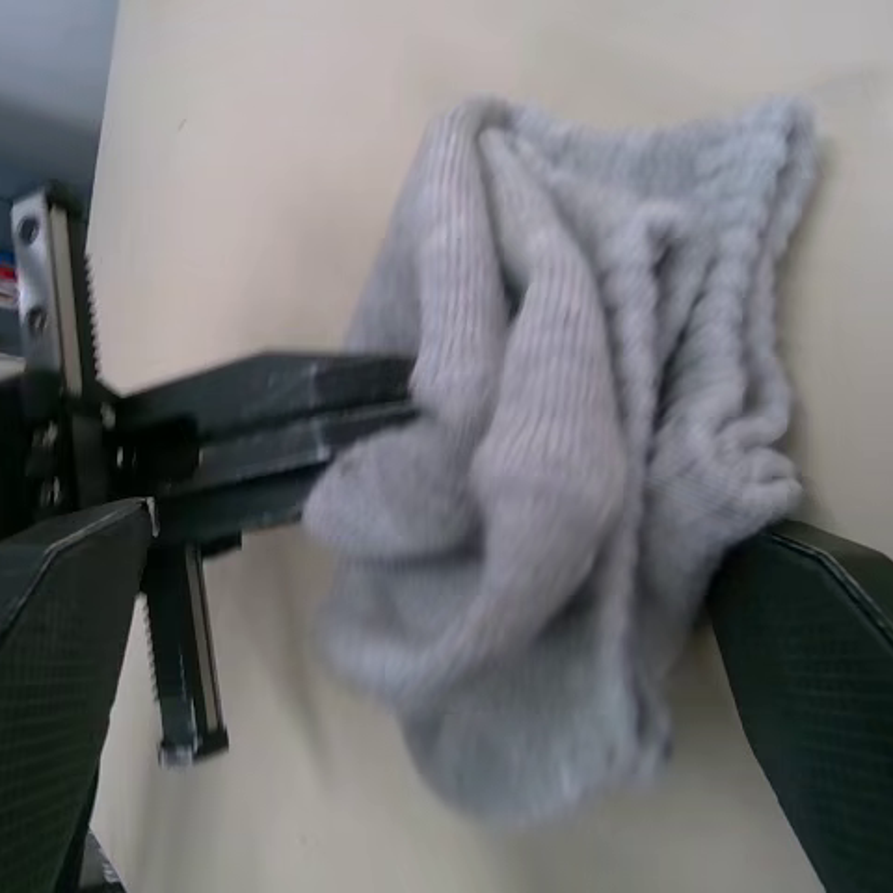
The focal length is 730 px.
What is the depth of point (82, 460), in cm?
13.1
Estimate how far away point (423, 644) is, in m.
0.085
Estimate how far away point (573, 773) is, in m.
0.081
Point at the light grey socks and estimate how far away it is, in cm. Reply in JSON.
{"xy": [572, 408], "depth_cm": 7.5}
